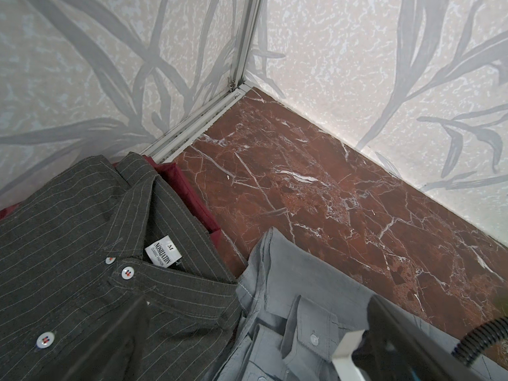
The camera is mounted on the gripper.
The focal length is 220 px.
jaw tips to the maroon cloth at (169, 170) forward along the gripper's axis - 0.260 metres
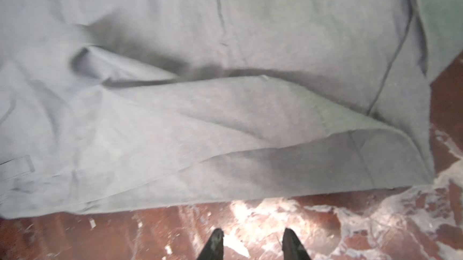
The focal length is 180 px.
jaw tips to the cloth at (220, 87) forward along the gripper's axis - 0.059 metres
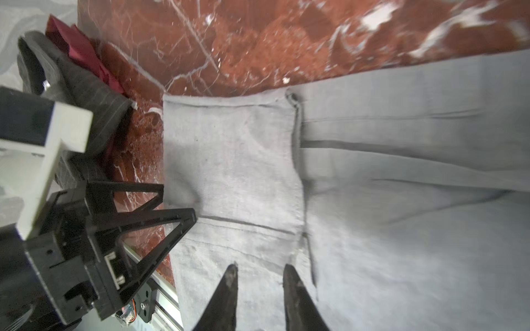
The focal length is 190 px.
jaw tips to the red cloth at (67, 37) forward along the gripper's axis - 0.292 metres
